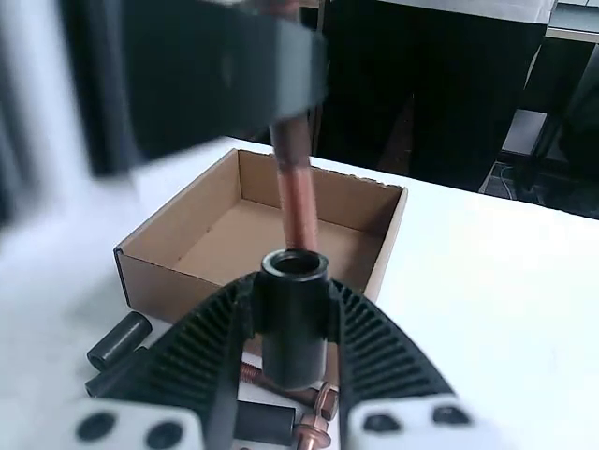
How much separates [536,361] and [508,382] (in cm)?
3.0

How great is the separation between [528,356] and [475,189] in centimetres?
71.4

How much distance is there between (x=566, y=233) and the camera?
387 millimetres

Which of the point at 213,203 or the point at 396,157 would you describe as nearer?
the point at 213,203

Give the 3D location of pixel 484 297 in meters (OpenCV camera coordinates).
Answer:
(0.130, 0.054, 0.314)

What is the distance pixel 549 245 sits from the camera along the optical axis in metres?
0.37

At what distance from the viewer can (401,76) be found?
83.6cm

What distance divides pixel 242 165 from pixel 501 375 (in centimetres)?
25.5

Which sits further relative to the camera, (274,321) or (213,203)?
(213,203)

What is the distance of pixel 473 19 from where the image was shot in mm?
708

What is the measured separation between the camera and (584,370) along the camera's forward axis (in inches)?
10.51

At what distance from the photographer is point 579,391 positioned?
0.26m

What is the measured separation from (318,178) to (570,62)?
144.6 centimetres

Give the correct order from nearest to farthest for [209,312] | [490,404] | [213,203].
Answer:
[209,312] < [490,404] < [213,203]

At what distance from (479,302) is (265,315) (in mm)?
234

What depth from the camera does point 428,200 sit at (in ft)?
1.37

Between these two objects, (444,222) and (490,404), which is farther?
(444,222)

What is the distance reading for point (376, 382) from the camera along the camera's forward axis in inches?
3.40

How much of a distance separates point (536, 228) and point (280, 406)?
11.72 inches

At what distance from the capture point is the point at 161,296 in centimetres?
25.9

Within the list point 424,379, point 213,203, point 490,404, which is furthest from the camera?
point 213,203

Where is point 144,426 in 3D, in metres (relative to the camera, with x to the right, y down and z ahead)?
(-0.028, 0.034, 0.072)

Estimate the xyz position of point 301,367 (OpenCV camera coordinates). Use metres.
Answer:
(-0.002, 0.042, 0.126)
